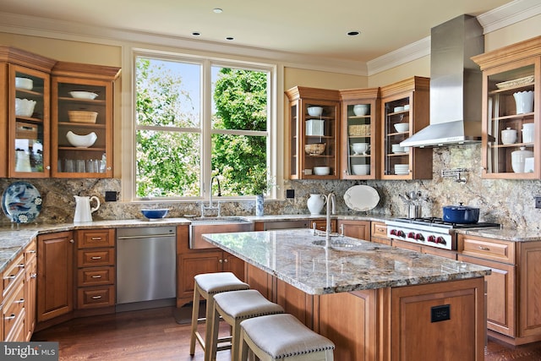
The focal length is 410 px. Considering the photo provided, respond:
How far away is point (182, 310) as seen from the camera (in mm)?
4172

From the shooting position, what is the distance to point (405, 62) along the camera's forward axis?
526cm

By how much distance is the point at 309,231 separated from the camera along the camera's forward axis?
3.39 meters

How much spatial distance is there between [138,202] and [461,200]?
354 cm

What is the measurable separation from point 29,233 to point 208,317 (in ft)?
5.68

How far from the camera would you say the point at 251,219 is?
4.68 metres

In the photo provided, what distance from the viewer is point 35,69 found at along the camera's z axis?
3.90 metres

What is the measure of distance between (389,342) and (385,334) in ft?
0.12

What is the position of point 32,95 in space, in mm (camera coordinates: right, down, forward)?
(-2283, -811, 3928)

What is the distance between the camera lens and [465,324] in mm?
1972

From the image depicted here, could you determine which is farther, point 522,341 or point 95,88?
point 95,88

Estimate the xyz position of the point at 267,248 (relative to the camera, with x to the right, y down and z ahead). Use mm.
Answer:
(-18, 427, 2553)

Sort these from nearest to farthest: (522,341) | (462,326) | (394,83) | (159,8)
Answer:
(462,326)
(522,341)
(159,8)
(394,83)

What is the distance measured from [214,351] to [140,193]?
8.22 feet

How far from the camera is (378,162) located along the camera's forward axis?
5109 mm

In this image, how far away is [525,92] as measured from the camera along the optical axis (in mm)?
3479

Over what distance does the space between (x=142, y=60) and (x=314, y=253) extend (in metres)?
3.48

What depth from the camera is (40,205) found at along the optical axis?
13.6ft

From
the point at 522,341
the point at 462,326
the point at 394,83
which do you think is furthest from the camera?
the point at 394,83

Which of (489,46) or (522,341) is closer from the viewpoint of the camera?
(522,341)

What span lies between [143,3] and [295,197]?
2.93 m

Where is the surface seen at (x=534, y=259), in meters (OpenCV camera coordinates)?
(2.09, 0.62, 3.24)

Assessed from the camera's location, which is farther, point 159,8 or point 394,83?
point 394,83
